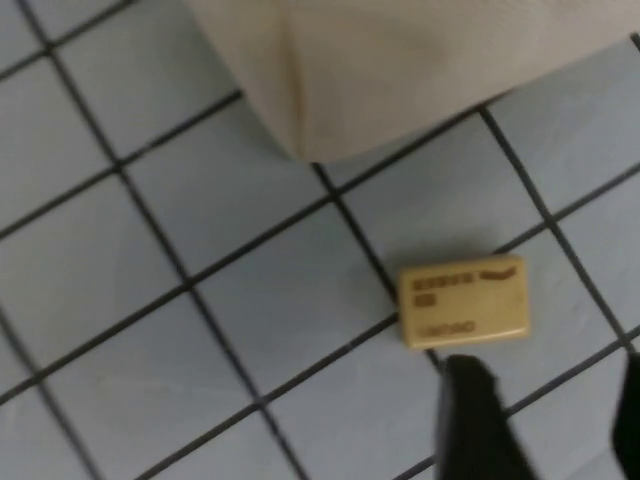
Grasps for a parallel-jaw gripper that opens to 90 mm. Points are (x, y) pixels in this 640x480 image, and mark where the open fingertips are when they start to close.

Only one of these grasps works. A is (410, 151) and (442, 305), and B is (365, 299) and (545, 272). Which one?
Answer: B

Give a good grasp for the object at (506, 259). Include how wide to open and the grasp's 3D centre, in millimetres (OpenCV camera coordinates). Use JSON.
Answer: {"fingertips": [[447, 222], [468, 380]], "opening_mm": 46, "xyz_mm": [41, 14, 176]}

